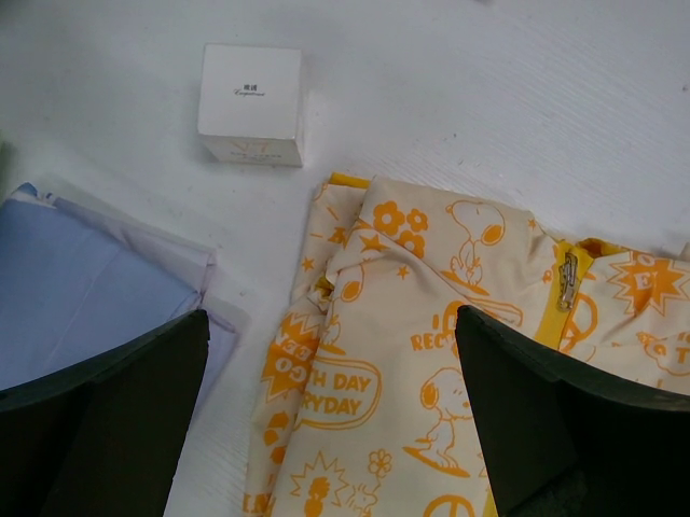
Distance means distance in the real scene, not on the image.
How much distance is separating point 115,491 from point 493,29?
1.091 feet

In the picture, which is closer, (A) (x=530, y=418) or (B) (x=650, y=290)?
(A) (x=530, y=418)

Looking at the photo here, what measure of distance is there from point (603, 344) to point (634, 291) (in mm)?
35

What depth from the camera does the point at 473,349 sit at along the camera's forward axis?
0.13m

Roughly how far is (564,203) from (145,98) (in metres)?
0.29

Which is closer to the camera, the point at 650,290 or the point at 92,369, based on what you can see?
the point at 92,369

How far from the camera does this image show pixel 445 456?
0.23 metres

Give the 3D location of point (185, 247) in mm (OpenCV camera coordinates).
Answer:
(-105, -10, 276)

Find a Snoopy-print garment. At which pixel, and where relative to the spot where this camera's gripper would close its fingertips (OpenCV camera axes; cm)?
(431,345), offset (5.0, 2.5, 7.9)

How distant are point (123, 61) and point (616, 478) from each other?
0.35 metres

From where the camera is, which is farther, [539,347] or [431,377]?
[431,377]

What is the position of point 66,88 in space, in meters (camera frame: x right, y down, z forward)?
(-0.194, -0.120, 0.291)

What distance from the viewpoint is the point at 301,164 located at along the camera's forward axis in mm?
282

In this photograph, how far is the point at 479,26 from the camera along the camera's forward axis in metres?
0.30

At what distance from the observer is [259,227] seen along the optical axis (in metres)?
0.28

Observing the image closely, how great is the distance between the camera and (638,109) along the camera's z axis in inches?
11.48

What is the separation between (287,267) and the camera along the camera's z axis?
280 mm

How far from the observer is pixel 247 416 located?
0.27 m
